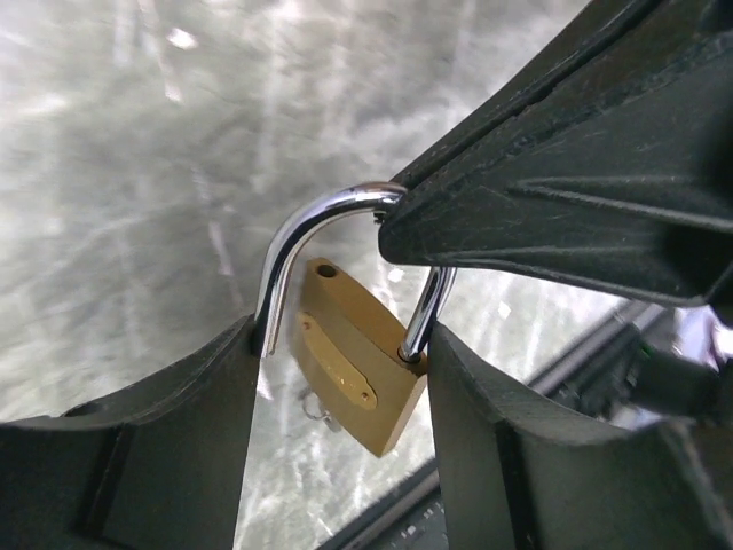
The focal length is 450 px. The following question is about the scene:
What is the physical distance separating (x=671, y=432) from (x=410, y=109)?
0.210m

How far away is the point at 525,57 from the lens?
26.7cm

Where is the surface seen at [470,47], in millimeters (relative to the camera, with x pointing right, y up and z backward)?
(56, 123, -238)

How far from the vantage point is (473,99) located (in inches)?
9.76

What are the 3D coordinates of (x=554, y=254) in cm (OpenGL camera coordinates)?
(4.8, 0.6, -11.3)

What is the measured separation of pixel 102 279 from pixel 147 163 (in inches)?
1.72

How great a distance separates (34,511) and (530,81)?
110 mm

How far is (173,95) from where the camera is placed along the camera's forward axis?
158mm

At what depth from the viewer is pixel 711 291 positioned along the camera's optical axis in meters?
0.102

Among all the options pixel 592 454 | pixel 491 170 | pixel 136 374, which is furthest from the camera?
pixel 136 374

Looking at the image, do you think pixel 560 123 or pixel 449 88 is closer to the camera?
pixel 560 123

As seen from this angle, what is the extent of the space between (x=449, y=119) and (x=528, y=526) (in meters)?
0.215

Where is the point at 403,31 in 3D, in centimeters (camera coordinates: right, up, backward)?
(1.8, 11.6, -21.1)

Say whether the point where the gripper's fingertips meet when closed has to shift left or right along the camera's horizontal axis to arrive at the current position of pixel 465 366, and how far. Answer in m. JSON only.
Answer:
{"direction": "right", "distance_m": 0.029}

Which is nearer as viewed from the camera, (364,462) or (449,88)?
(449,88)

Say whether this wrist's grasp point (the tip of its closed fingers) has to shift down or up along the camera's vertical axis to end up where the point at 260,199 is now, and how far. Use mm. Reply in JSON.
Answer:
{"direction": "up", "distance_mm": 50}

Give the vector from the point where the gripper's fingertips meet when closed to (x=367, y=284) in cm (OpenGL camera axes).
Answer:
(0.7, 1.4, -8.0)

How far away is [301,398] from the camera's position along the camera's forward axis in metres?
0.220

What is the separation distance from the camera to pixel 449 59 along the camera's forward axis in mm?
231

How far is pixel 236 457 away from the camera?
115 mm

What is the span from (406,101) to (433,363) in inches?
5.61

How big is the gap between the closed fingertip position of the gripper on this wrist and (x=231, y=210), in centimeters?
7.2

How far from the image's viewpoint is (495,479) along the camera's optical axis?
7.1 cm

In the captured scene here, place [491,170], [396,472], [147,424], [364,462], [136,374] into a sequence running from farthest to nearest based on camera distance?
[396,472]
[364,462]
[136,374]
[491,170]
[147,424]

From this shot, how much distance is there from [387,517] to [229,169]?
24.0cm

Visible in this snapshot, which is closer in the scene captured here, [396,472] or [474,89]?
[474,89]

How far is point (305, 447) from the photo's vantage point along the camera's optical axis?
0.228 meters
